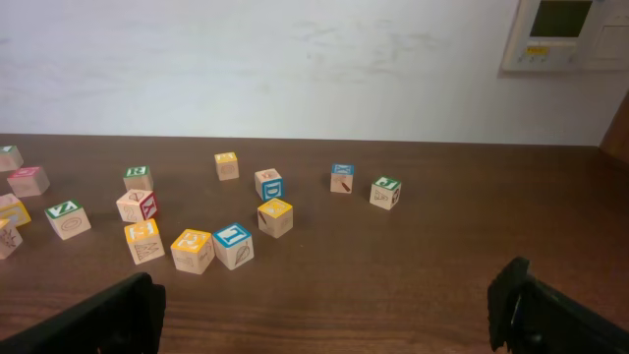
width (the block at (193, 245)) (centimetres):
4.4
